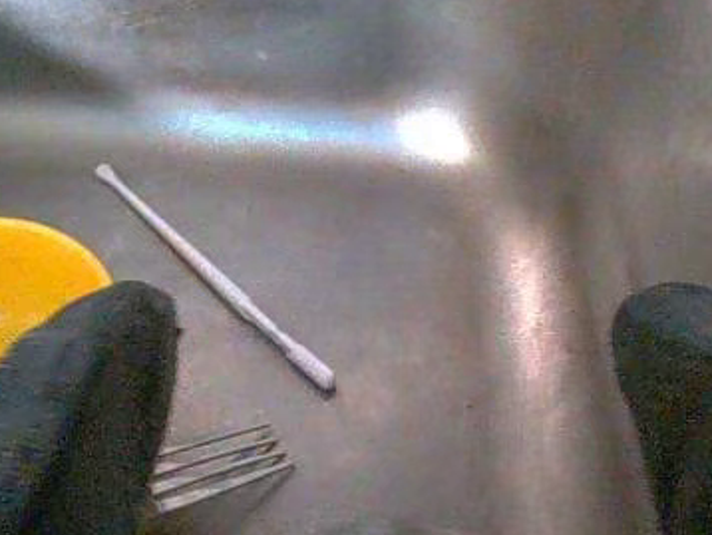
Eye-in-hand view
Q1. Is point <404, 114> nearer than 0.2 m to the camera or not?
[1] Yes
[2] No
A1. 2

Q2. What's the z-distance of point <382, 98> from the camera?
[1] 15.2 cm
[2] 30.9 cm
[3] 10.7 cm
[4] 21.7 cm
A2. 2

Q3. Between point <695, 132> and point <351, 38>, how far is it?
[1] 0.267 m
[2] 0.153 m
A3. 2

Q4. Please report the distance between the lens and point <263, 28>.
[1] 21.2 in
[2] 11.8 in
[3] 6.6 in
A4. 2

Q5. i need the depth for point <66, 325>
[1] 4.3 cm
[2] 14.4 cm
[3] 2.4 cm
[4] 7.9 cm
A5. 4

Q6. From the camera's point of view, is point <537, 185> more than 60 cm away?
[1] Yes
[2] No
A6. 2

